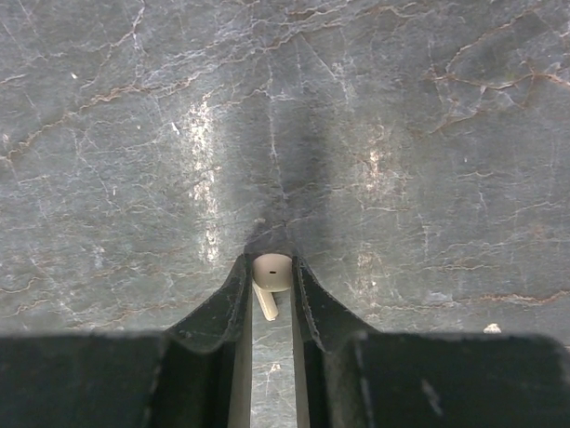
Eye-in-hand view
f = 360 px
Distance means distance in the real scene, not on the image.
The straight-line distance between pixel x=184, y=291 and pixel x=6, y=203 is eighty-four millimetres.
The distance between the lens and pixel x=85, y=315 is one hundred sixty-six millimetres.
Ranking pixel x=381, y=119 and pixel x=184, y=291 by depth, the farther comes out as pixel x=184, y=291.
Between pixel x=285, y=23 and pixel x=20, y=231, the object deeper in the scene is pixel x=20, y=231.
The z-distance from the camera to pixel x=6, y=203 is one hundred fifty millimetres.
Along the camera's viewing axis, pixel x=44, y=247 is one hundred fifty-six millimetres out.
